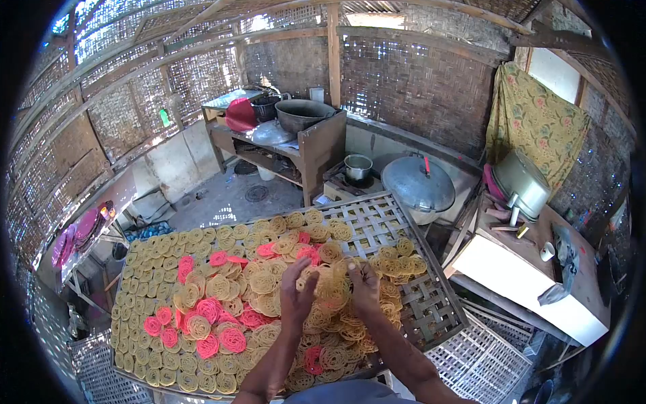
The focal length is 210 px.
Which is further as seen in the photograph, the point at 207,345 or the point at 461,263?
the point at 461,263

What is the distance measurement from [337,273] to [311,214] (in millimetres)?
336

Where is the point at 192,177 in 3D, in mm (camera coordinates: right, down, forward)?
(-1482, -269, 2031)

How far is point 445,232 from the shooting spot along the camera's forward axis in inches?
56.88

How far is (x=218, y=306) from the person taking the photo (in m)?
0.46

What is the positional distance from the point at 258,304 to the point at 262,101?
168.8cm

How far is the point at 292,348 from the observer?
1.099ft

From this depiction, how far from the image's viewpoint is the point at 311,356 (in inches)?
15.33

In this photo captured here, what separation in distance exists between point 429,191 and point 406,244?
48.4 centimetres

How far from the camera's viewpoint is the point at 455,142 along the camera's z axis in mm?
1186

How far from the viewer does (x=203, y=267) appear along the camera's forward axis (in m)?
0.56

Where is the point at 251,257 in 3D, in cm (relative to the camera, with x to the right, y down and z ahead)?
(-22.1, 17.3, 60.6)

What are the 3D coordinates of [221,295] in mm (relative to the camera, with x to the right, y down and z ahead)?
(-274, 253, 473)

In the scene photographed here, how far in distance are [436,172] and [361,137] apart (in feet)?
2.33

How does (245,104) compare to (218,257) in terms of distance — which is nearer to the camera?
(218,257)

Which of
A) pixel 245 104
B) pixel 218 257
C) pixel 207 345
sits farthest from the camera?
pixel 245 104

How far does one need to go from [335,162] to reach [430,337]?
1.38m

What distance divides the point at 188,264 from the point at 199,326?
0.759ft

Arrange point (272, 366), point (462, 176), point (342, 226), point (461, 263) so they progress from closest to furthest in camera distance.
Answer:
point (272, 366), point (342, 226), point (461, 263), point (462, 176)

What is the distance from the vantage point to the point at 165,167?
5.397 feet

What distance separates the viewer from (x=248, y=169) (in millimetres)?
2321

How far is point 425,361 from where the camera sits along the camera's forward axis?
290 millimetres

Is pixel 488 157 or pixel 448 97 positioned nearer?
pixel 488 157
